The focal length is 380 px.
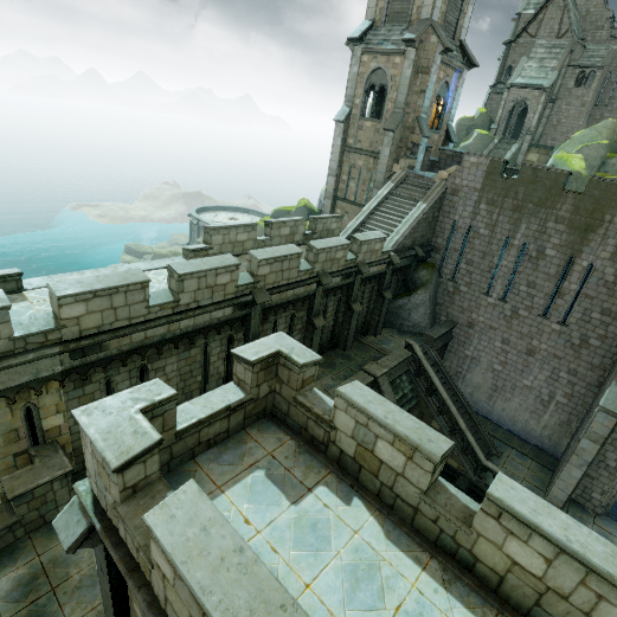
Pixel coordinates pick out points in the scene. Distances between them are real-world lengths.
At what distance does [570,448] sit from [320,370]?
12.9 metres

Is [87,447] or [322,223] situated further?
[322,223]

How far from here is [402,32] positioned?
22899 mm

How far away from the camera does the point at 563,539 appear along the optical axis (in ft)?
15.1

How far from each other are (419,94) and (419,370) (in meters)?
17.1

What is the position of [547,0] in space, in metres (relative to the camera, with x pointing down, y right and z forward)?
(-34.81, 27.09, 41.17)

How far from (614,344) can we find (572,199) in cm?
752

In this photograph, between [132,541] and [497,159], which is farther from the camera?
[497,159]

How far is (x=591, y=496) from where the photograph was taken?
17.5 metres

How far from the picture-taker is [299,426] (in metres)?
7.69

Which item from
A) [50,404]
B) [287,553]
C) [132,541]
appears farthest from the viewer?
[50,404]

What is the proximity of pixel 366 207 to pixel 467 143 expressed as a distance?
101 feet

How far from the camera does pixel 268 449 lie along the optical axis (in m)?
7.36

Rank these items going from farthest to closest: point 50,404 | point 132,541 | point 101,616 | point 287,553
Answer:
point 50,404
point 101,616
point 287,553
point 132,541

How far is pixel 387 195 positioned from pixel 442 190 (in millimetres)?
3208

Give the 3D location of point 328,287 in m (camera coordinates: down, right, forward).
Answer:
(-0.96, 0.94, 16.95)

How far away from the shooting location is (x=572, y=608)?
467 cm

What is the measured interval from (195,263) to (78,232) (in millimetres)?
79699

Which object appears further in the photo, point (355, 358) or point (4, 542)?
point (355, 358)

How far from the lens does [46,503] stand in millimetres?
10058

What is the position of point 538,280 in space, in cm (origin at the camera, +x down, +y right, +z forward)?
(-155, 1251, 1994)

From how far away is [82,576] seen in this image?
9.34 meters

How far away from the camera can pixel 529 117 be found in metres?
42.5
